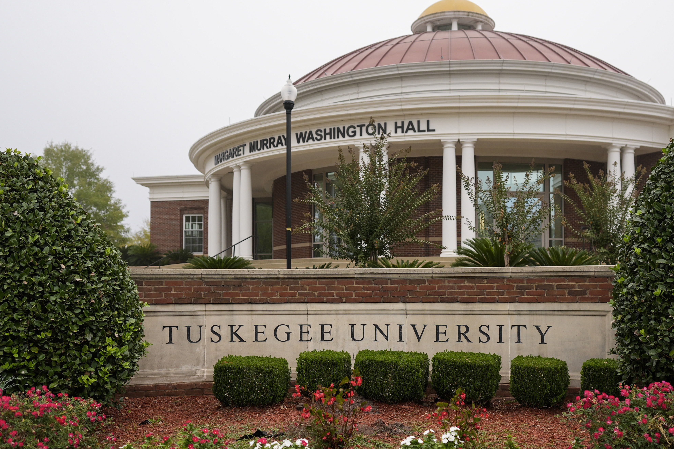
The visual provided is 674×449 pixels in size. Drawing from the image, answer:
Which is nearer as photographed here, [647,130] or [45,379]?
[45,379]

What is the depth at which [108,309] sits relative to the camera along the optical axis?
5.86 metres

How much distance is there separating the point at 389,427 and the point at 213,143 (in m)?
19.9

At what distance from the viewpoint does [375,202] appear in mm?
11198

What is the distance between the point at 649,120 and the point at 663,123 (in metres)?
0.67

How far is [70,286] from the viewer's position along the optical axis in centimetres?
568

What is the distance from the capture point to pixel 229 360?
6.61 meters

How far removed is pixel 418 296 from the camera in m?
7.32

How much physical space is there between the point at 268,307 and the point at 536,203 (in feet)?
23.7

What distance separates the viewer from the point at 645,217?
532 centimetres

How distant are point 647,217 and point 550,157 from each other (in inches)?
652

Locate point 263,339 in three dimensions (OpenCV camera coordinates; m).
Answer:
(-0.96, 1.51, 7.43)

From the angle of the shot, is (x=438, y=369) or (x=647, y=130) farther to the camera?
(x=647, y=130)

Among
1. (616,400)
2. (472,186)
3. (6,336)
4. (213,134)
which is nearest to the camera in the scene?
(616,400)

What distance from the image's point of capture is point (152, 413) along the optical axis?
6529 millimetres

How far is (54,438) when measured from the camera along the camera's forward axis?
14.1ft

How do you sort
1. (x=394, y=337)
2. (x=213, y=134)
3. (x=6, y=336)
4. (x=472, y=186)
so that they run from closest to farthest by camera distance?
(x=6, y=336) < (x=394, y=337) < (x=472, y=186) < (x=213, y=134)

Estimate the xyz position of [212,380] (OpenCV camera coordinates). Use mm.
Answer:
(-1606, 2029, 7352)

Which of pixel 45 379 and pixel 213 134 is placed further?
pixel 213 134

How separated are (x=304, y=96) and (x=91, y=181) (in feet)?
113

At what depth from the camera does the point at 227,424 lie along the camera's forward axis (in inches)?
231

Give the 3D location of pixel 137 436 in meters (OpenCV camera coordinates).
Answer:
(-1.94, 2.07, 5.57)

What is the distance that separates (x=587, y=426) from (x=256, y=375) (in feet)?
11.7
